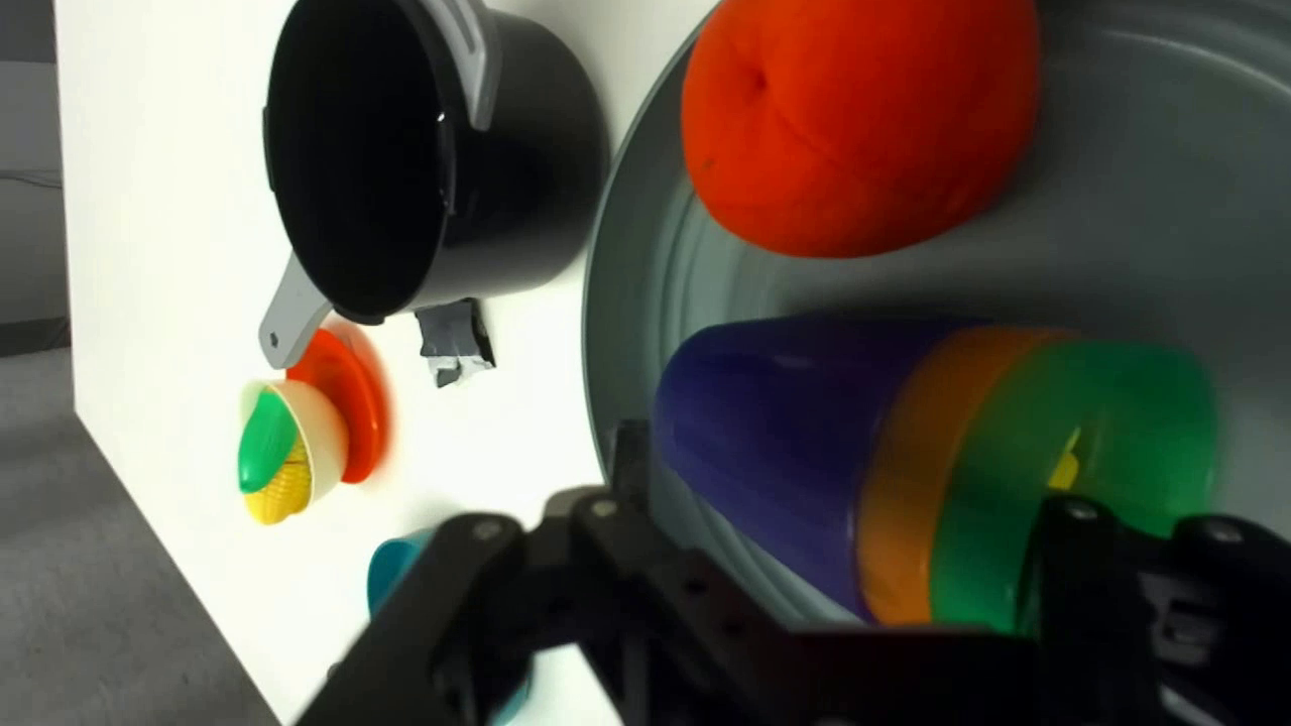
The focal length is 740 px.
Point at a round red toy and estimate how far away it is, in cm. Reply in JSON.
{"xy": [856, 121], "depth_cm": 14.4}
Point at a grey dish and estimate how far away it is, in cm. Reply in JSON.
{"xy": [1140, 252], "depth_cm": 18.0}
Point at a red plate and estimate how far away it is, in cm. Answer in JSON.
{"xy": [358, 394], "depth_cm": 41.8}
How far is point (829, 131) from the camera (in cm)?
14.6
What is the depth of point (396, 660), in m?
0.088
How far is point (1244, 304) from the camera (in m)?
0.170
